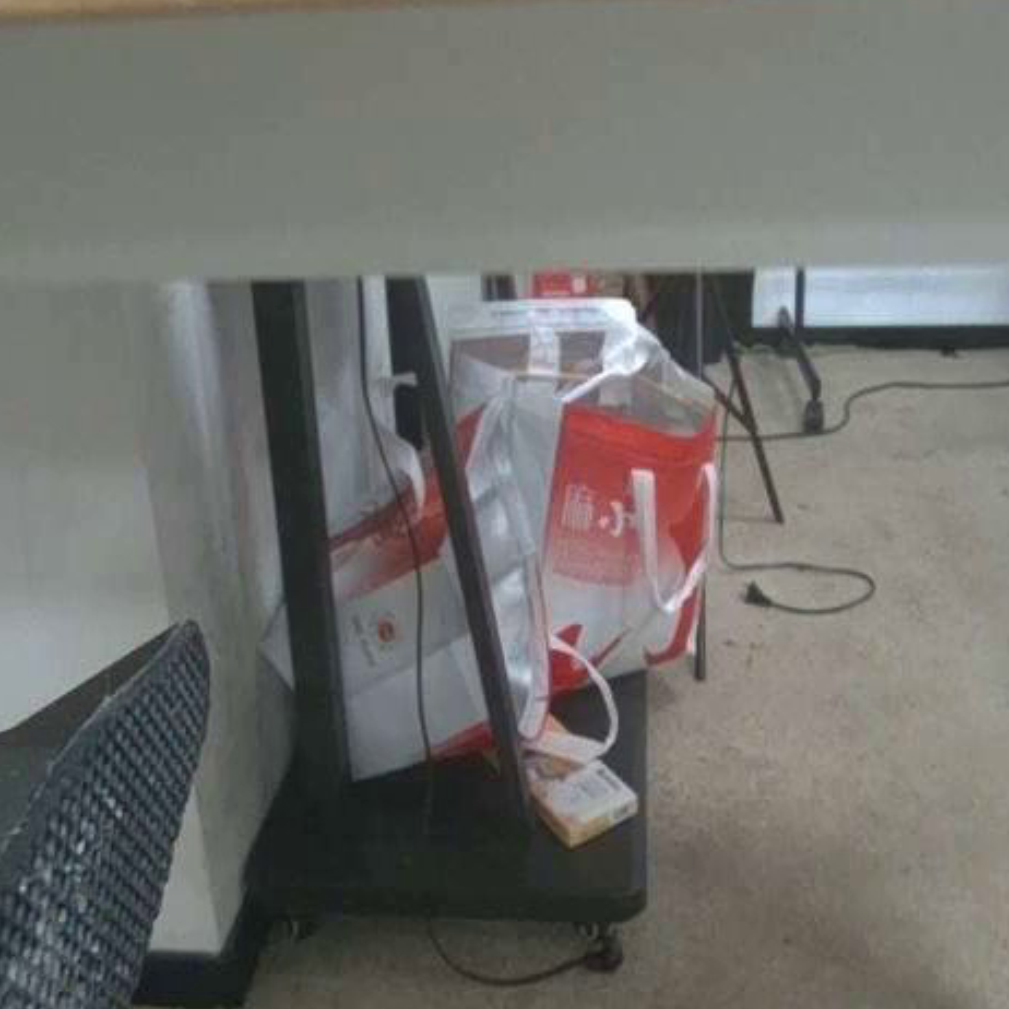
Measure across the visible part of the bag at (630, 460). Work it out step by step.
Actual size ≈ 23.0 cm
Edges: (525, 503), (717, 426)
Apparent size = sqrt((717 - 525)^2 + (503 - 426)^2) = 207 px
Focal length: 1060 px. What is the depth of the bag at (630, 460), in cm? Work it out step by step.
Depth = focal length * actual size / apparent size = 1060 * 23.0 / 207 = 117.8 cm
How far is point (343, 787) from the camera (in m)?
1.112
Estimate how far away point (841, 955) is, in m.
1.101
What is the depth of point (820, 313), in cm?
269.3
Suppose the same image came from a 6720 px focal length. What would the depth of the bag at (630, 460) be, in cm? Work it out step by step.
Depth = focal length * actual size / apparent size = 6720 * 23.0 / 207 = 746.7 cm
